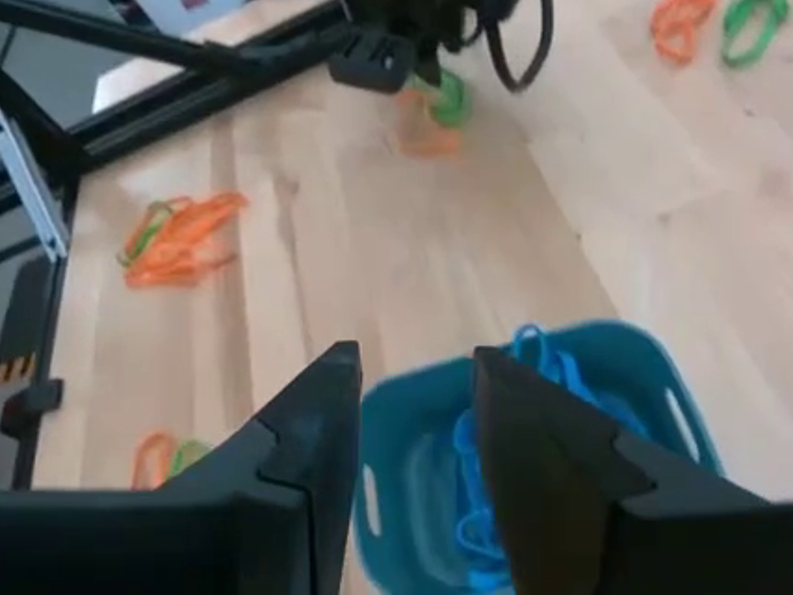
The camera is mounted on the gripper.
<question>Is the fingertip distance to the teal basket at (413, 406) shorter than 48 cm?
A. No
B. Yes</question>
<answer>B</answer>
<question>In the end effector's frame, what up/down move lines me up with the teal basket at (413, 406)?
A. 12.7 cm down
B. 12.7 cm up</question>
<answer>A</answer>
